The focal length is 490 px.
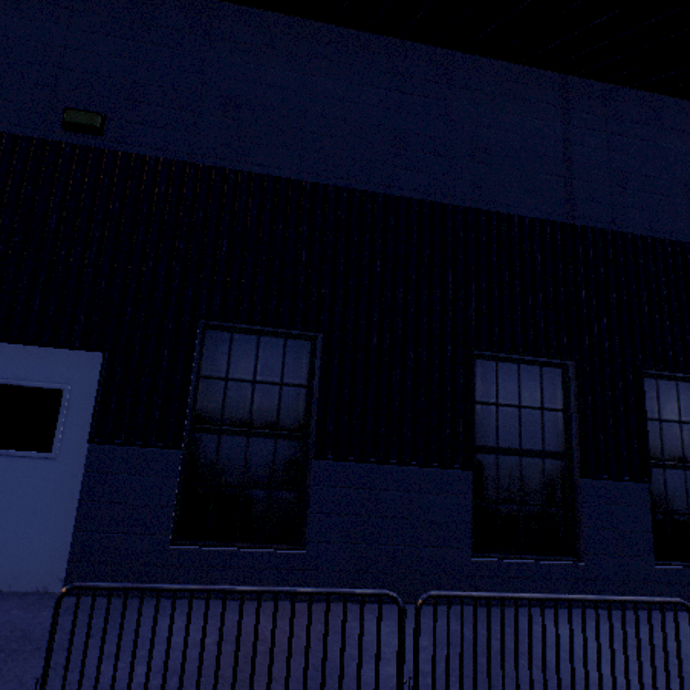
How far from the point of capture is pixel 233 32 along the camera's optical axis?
626 cm

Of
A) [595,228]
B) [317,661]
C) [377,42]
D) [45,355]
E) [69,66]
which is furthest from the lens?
[595,228]

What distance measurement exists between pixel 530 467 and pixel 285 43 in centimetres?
661

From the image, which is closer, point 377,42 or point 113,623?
point 113,623

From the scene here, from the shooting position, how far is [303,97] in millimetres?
6419

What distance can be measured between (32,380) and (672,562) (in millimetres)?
8279

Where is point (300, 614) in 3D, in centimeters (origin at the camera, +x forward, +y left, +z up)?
(531, 49, -274)

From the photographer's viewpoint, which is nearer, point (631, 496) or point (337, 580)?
point (337, 580)

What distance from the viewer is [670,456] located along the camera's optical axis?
7.33m

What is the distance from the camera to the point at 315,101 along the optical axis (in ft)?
21.2

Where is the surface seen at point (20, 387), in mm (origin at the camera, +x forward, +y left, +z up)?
(5202, 3608, -467)

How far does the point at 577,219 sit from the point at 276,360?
15.9 feet

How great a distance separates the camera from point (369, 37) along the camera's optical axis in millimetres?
6812

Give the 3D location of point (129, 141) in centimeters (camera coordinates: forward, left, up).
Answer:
(572, 271, 256)

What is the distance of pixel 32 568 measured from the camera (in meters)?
5.04

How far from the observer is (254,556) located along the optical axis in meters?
5.57

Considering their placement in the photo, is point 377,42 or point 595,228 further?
point 595,228

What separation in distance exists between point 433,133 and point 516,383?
3.65m

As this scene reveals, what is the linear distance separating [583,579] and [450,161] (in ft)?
18.5

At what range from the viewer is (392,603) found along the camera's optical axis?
5.91 m

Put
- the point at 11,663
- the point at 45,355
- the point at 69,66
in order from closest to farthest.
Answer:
the point at 11,663, the point at 45,355, the point at 69,66

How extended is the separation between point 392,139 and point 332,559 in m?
5.41

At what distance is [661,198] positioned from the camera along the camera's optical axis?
7756 millimetres
